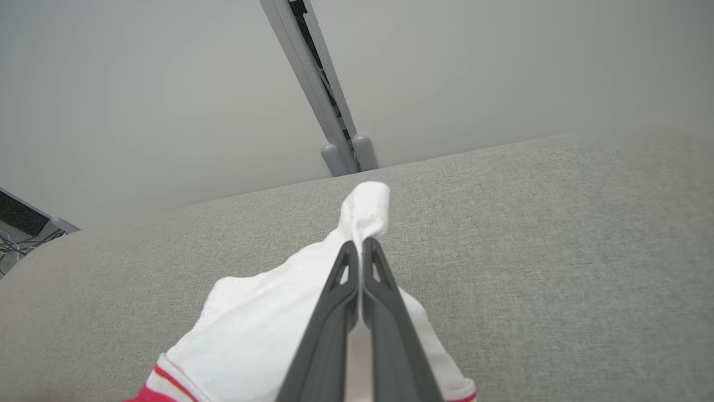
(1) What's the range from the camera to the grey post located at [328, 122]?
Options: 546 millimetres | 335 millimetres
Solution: 546 millimetres
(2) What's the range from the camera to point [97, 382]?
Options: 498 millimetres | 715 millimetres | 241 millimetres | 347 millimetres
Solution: 241 millimetres
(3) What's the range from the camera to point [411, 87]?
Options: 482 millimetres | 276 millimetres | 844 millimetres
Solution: 482 millimetres
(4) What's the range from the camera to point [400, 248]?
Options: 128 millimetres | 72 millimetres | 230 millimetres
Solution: 230 millimetres
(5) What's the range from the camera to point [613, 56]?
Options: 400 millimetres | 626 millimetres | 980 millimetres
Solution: 400 millimetres
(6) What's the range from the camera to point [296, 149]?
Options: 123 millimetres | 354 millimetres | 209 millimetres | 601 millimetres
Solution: 601 millimetres
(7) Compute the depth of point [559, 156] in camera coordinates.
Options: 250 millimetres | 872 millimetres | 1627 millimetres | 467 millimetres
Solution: 250 millimetres
